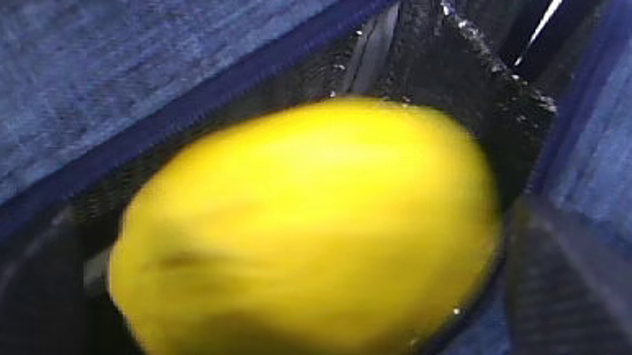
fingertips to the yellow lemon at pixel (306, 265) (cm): 0.3
